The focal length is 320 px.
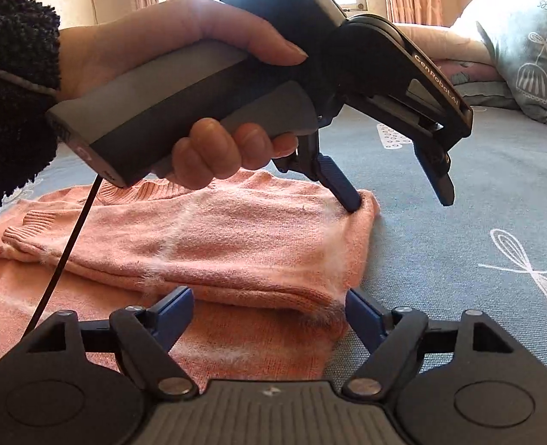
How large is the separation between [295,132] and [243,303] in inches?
3.66

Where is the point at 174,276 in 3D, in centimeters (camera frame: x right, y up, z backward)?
(-6.1, -3.3, -18.8)

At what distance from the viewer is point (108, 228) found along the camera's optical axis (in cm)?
28.7

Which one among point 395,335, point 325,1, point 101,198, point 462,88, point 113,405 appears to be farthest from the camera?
point 462,88

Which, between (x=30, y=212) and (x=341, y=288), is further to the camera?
(x=30, y=212)

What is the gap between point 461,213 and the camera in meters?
0.244

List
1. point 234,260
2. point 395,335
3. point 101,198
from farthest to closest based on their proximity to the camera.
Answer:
point 101,198
point 234,260
point 395,335

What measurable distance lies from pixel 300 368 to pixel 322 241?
10.0cm

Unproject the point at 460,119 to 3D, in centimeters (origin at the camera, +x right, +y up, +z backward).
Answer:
(9.4, 5.1, -13.5)

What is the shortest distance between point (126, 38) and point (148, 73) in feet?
0.078

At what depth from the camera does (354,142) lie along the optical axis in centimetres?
43.6

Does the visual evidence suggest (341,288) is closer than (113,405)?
No

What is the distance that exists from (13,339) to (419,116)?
1.021ft

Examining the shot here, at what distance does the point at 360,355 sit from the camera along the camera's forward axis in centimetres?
14.6

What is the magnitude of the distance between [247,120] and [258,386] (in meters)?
0.109

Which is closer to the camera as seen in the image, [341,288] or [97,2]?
[341,288]

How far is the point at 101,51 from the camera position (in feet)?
0.358

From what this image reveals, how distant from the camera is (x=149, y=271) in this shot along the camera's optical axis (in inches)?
7.83

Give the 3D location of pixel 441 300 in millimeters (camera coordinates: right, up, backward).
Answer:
(100, -47, -168)

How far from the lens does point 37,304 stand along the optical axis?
202 mm

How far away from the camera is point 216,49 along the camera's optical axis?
12.3cm

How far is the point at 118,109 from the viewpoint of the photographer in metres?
0.100

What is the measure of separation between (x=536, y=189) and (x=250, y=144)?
1.045 ft
